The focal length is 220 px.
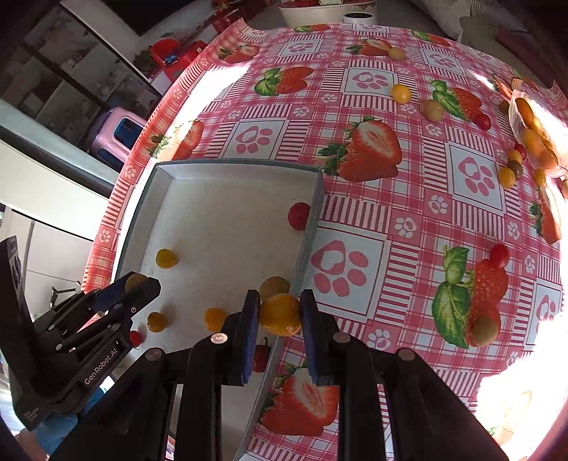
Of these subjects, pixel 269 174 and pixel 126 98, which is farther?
pixel 126 98

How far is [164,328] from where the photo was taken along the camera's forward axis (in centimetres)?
19.7

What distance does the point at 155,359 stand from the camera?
60mm

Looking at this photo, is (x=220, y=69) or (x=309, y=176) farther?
(x=220, y=69)

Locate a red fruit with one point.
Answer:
(498, 255)

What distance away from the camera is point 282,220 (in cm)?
19.4

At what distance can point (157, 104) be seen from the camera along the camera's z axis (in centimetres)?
148.3

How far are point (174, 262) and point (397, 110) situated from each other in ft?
0.987

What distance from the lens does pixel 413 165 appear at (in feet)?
0.556

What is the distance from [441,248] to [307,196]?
128 millimetres

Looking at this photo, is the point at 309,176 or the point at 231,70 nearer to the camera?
the point at 309,176

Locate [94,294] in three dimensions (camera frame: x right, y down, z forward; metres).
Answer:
(-0.168, 0.048, 0.143)

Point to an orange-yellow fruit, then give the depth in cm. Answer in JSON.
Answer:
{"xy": [279, 315], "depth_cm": 10.7}

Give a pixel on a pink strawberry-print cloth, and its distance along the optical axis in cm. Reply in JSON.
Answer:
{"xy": [355, 88], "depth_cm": 21.3}

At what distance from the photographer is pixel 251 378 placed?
16.4 cm

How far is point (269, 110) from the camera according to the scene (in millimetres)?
245

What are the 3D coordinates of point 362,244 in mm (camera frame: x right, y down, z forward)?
(68, 2, 170)

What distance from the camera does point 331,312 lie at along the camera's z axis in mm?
164

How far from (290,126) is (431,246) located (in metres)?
0.194

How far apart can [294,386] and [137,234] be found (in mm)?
242
